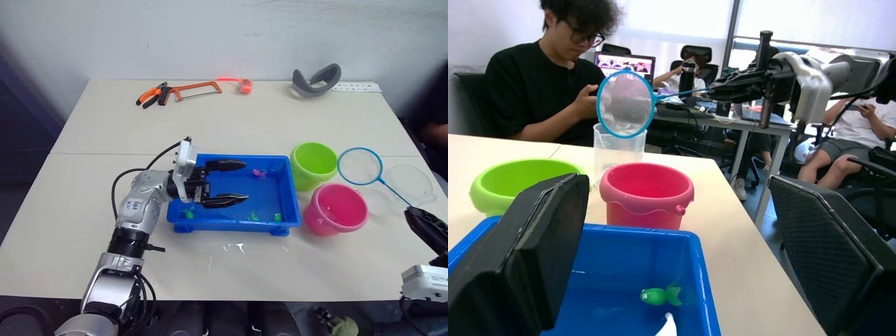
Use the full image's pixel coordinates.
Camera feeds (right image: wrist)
Question: Which is closer to where the photo was taken from, pixel 795,64 or the green fish @ 660,295?
Answer: The green fish @ 660,295

Question: Tell me if pixel 726,96 is nearer to the camera than 140 mm.
Answer: No

Question: Could you estimate how far pixel 731,261 is from the camera?
Answer: 366 mm

Question: how far pixel 798,207 from pixel 726,96
Answer: 292 mm

Question: Looking at this photo, what's the depth of pixel 636,307?
Answer: 260 mm

